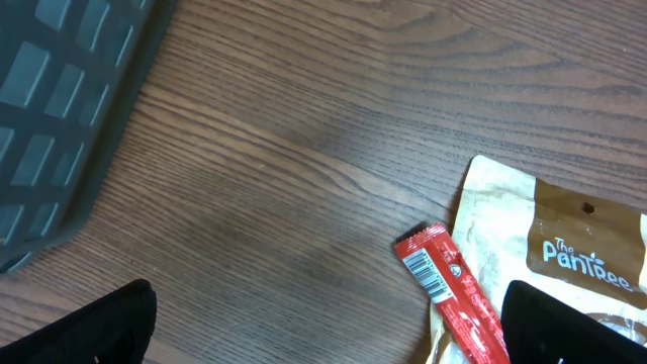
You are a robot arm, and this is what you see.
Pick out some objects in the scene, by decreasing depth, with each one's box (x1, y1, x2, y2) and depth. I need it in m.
- red snack packet: [395, 223, 510, 364], 0.205 m
- white brown plastic bag: [428, 156, 647, 364], 0.197 m
- gray plastic basket: [0, 0, 176, 274], 0.153 m

